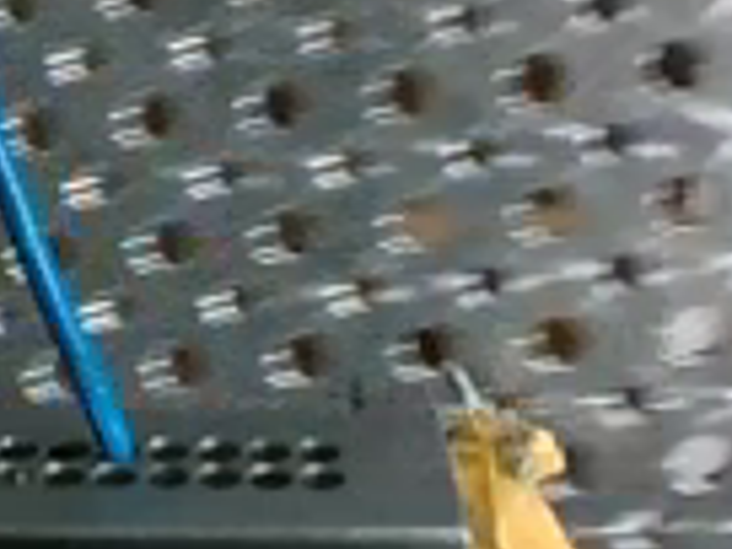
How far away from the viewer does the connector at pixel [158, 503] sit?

About 0.113 m

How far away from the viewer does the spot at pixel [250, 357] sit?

About 0.261 m

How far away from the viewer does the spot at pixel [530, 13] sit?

About 0.254 m

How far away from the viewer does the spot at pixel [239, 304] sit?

About 0.261 m

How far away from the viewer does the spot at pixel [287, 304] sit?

About 0.260 m

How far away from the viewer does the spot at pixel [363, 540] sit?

About 0.111 m

